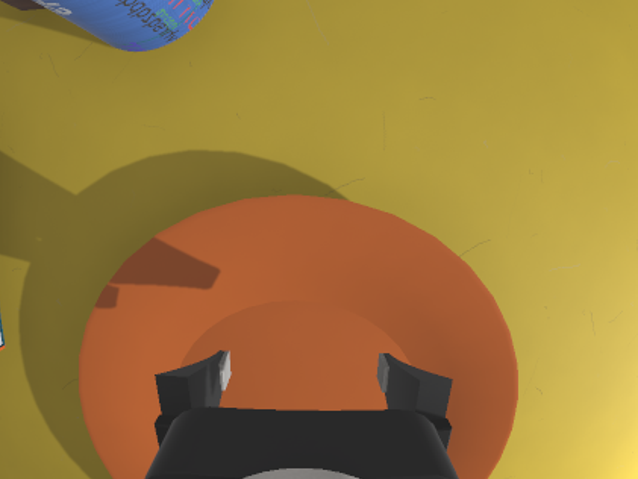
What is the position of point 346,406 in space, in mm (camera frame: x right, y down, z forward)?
(16, 93, 205)

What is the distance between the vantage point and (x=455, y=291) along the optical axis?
181mm

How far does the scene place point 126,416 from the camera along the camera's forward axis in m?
0.19

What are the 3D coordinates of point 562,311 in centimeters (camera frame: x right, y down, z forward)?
(14.8, 4.0, 20.4)

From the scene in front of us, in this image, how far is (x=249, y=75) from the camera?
0.598 feet

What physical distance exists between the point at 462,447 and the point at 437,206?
0.14 meters

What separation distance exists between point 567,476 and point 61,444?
38.8cm

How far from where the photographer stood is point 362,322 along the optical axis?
0.20 m

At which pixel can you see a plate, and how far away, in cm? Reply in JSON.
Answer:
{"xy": [296, 325], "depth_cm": 19.7}

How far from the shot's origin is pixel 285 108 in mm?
185

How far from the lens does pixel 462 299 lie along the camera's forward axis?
181 mm

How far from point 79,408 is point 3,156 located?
16.8 cm

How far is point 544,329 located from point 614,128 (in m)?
0.13

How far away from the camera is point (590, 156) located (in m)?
0.19

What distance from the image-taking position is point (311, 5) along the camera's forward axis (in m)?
0.18
